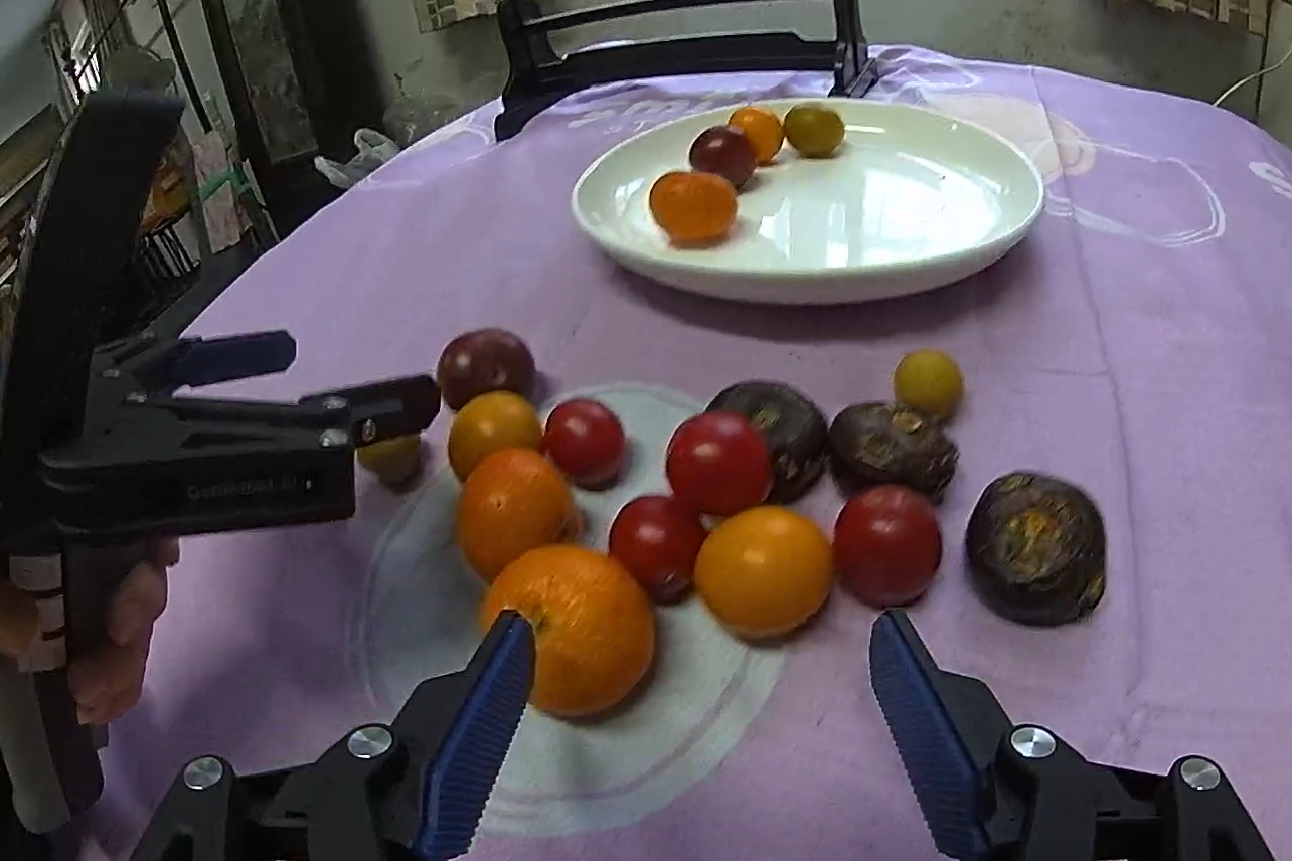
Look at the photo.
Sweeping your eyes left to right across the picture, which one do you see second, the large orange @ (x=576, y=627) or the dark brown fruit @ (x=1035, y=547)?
The dark brown fruit.
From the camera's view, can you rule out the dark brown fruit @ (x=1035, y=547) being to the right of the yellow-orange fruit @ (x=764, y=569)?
No.
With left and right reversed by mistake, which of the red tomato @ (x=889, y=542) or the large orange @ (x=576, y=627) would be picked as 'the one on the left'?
The red tomato.
